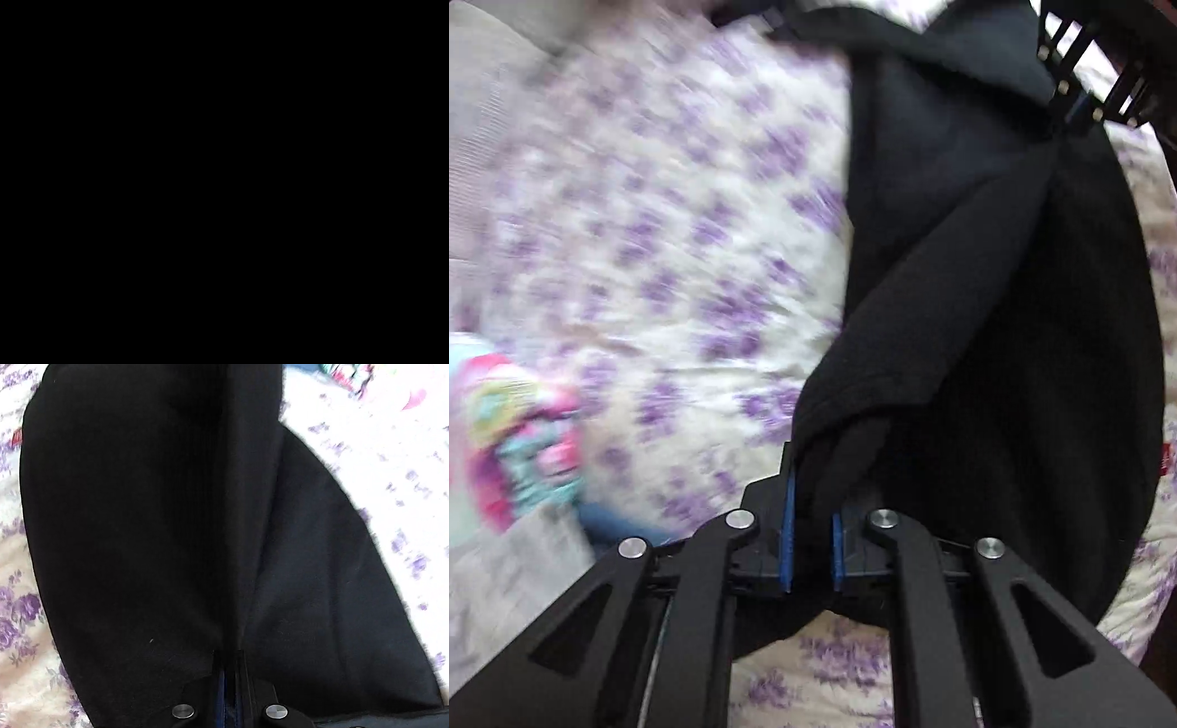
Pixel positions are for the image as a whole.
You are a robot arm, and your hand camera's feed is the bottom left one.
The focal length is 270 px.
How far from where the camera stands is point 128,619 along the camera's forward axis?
0.135 meters

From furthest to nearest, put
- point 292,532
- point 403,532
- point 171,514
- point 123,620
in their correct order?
1. point 403,532
2. point 292,532
3. point 171,514
4. point 123,620

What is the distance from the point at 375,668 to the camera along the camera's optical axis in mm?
160

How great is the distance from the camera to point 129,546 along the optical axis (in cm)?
14.7

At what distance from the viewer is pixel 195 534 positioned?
0.510 ft

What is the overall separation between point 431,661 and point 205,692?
223mm

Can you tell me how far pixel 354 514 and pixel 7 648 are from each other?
273mm

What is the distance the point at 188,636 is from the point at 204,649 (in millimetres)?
12

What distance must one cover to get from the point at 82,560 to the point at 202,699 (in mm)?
104

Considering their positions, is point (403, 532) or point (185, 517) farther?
point (403, 532)

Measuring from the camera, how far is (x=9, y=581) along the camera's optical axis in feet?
0.420

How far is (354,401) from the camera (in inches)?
13.34

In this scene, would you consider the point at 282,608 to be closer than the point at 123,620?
No

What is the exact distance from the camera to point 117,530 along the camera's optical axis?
148 mm

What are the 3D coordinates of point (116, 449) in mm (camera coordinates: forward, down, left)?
(158, -65, 68)

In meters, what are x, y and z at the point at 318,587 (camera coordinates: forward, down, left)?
(0.173, 0.027, -0.063)

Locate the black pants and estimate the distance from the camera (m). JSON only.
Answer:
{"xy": [148, 503], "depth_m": 0.155}

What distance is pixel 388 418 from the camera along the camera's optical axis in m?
0.374
